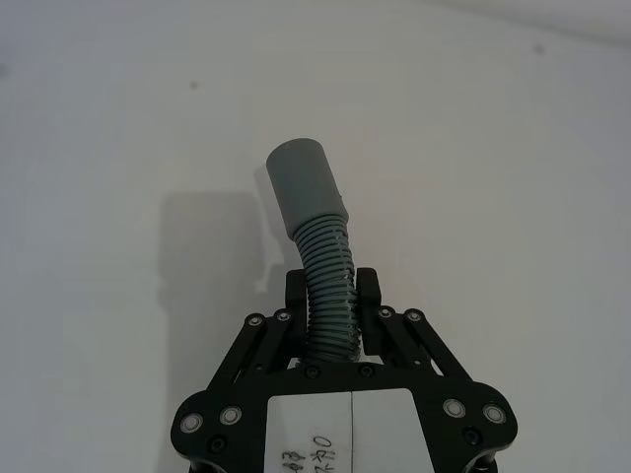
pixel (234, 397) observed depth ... 4.4 in
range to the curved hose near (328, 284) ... 6.4 in
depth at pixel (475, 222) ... 9.1 in
